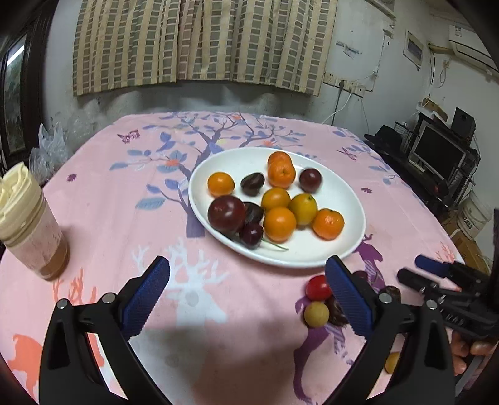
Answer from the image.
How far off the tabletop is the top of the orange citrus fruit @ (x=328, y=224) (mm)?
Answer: 37
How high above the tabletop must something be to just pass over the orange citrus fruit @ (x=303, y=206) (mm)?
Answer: 51
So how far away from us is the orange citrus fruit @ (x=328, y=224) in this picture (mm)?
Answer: 221
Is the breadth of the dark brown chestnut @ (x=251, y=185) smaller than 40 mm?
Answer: yes
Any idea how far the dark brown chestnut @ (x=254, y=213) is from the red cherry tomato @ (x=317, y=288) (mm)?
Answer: 109
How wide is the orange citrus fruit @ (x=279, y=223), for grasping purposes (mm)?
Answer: 38
